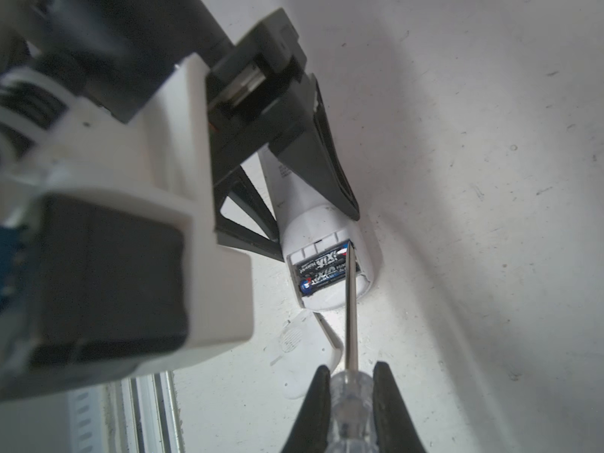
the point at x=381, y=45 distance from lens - 19 cm.
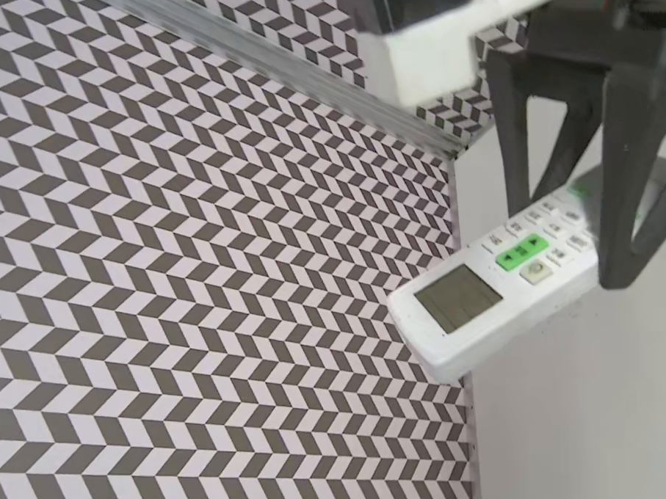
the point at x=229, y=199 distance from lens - 65 cm.
